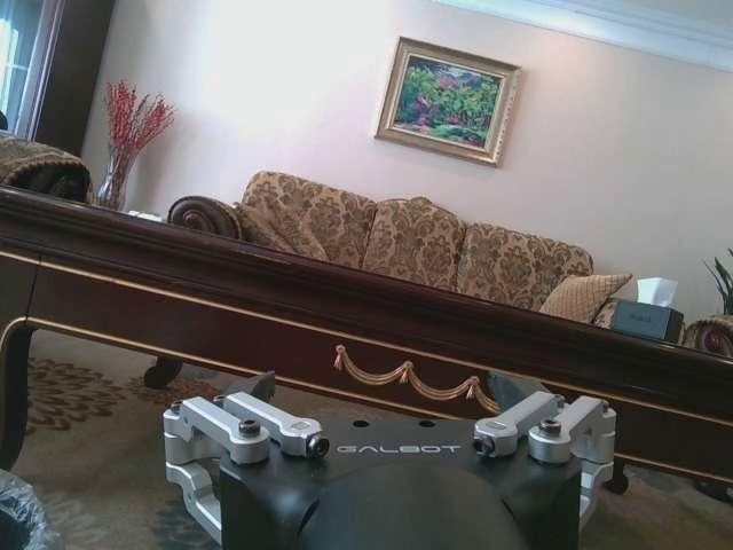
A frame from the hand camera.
[INFO] the surface at (679, 303) z-depth: 2.8 m
[INFO] dist the surface at (622, 41) to the surface at (517, 107): 0.8 m
[INFO] direct distance the surface at (394, 30)–the surface at (485, 293): 1.8 m
[INFO] depth to the surface at (584, 70): 2.8 m
[INFO] the surface at (309, 41) distance from viewpoint: 2.8 m
